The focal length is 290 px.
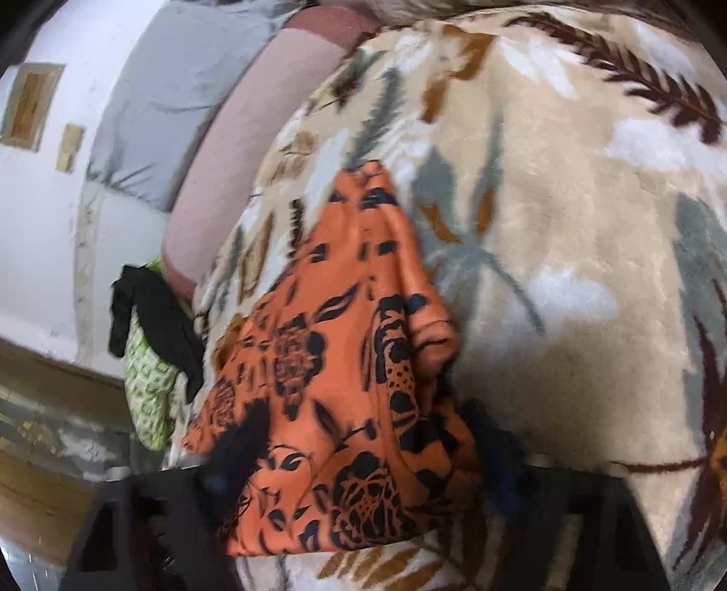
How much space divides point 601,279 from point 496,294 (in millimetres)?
50

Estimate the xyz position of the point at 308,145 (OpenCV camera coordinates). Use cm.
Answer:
(-9.1, -25.1, 43.3)

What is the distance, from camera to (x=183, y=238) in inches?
23.71

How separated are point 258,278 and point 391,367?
34.5 centimetres

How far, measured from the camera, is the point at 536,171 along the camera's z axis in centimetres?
11.2

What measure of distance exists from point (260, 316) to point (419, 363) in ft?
0.649

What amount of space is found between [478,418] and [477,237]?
9.0 centimetres

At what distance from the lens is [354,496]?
11.4 centimetres

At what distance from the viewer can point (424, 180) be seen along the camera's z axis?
18.7 cm

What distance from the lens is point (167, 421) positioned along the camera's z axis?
2.227 feet

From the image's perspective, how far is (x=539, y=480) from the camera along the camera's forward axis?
5.6 cm

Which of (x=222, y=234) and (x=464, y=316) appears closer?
(x=464, y=316)

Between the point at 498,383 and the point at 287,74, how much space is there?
1.980ft

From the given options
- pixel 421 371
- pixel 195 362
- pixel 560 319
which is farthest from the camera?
pixel 195 362

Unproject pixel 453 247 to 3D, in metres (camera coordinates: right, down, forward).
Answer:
(0.049, -0.027, 0.153)

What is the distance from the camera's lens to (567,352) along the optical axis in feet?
0.283

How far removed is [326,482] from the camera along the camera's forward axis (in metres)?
0.136

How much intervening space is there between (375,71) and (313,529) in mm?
516

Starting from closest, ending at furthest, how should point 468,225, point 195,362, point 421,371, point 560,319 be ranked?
1. point 560,319
2. point 421,371
3. point 468,225
4. point 195,362

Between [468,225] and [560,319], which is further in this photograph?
[468,225]

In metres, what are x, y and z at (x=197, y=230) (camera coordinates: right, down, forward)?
(-0.384, -0.159, 0.587)

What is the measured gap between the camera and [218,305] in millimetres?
563

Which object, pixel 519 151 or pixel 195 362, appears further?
pixel 195 362
